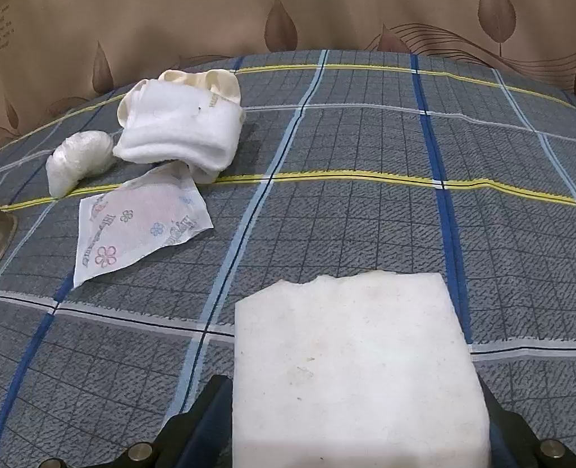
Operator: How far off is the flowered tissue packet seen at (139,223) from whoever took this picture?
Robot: 17.8 centimeters.
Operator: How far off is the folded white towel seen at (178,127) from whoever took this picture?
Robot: 19.7 centimeters.
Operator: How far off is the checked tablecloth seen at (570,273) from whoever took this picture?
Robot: 12.7 centimeters.
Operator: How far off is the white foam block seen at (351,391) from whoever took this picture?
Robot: 8.2 centimeters.
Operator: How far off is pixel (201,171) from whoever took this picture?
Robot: 20.8 centimeters.
